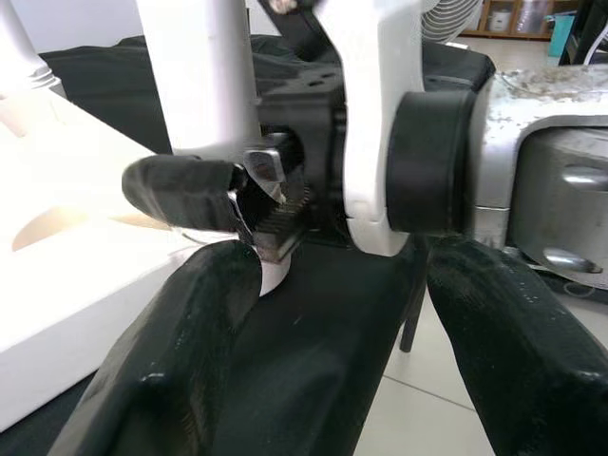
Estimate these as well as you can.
**Question:** The spot at pixel [355, 148] and the spot at pixel [175, 161]: distance in centimeters? Round it. Reply in plain English.
**Answer:** The 3D distance between the spot at pixel [355, 148] and the spot at pixel [175, 161] comes to 5 cm.

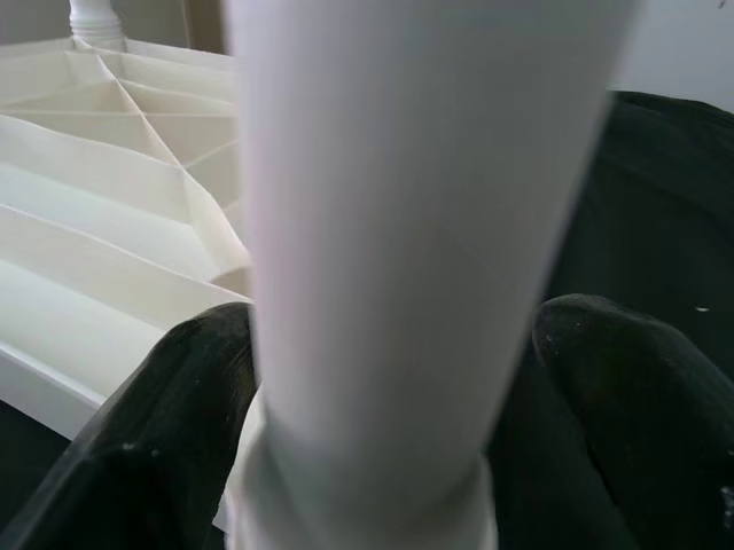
**Question:** The spot at pixel [619, 486] and the spot at pixel [493, 369]: distance in centimeters? Round it. Reply in plain English.
**Answer:** The 3D distance between the spot at pixel [619, 486] and the spot at pixel [493, 369] comes to 3 cm.

